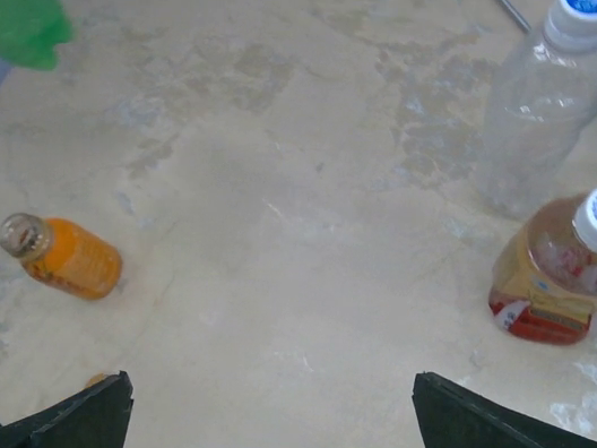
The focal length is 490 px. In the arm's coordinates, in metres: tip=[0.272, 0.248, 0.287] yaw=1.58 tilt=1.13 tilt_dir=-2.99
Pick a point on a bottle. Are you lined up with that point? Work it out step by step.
Bottle: at (555, 77)
Where the gripper would land if lowered vertically: (372, 433)
Offset right in the image ≈ 0.131 m
Offset up in the image ≈ 0.172 m
Image right, in the arm's axes = (cos(yaw), sin(yaw)) = (cos(1.58), sin(1.58)) = (-0.009, 1.000)
Image up, in the arm's axes = (-sin(yaw), cos(yaw)) = (-1.000, -0.009)
Move = offset right * image right + offset up * image up = 0.131 * (-0.009, 1.000) + 0.172 * (-1.000, -0.009) = (-0.173, 0.129) m
Target = tip + move = (0.272, 0.248) + (-0.173, 0.129) = (0.099, 0.377) m
Distance to move = sqrt((-0.173)^2 + 0.129^2) = 0.216 m
Lined up (within 0.02 m)? 0.216 >= 0.02, so no
